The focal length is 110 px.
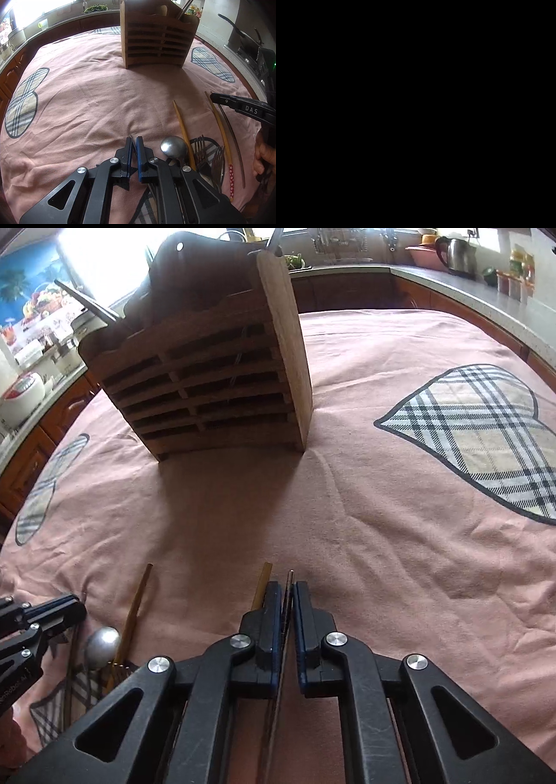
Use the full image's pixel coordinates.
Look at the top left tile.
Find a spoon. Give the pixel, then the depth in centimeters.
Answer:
[174, 146], 12.0 centimeters

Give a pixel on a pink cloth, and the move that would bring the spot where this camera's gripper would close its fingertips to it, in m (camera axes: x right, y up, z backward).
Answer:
[89,96], offset (-0.067, 0.060, -0.026)

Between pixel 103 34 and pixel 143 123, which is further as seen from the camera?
pixel 103 34

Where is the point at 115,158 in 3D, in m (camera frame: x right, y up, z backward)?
(-0.014, -0.038, -0.082)

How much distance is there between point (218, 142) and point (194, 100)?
0.084 m

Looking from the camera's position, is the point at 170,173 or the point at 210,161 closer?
the point at 170,173

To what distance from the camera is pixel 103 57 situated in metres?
0.218

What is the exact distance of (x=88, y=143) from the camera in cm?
11.9

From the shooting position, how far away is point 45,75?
18.7 centimetres

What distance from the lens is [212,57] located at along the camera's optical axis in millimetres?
278

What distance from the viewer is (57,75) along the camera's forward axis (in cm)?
18.4

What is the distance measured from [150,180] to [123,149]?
42 millimetres

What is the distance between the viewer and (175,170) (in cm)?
7.0

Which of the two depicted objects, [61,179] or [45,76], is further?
[45,76]

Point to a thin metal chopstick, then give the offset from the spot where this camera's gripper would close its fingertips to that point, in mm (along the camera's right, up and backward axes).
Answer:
(131,136), offset (-1, 6, 3)

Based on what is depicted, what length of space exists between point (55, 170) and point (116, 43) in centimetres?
33.3

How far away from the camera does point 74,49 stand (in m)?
0.252

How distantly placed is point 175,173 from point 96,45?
0.343m

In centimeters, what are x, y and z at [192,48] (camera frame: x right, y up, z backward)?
(22.6, 24.7, -30.4)

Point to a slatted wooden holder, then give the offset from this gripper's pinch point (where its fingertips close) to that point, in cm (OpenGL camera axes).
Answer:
(155, 37), offset (4.1, 16.9, -2.3)

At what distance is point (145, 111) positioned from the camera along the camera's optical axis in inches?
5.86
